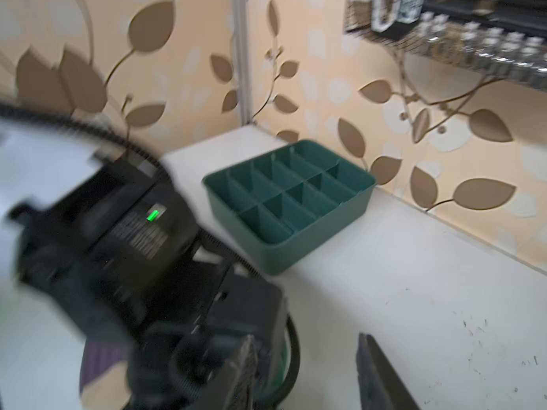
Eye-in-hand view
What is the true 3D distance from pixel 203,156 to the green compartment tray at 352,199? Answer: about 46.3 centimeters
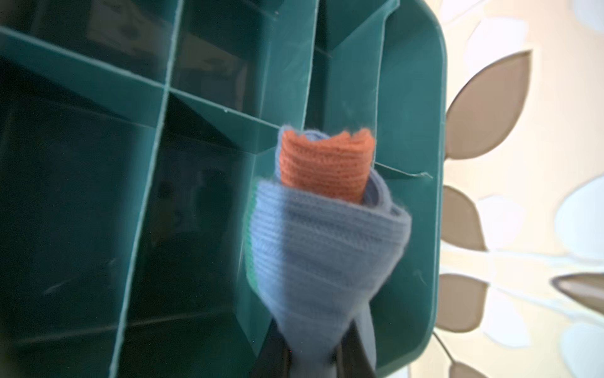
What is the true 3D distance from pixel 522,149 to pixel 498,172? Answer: about 2.8 centimeters
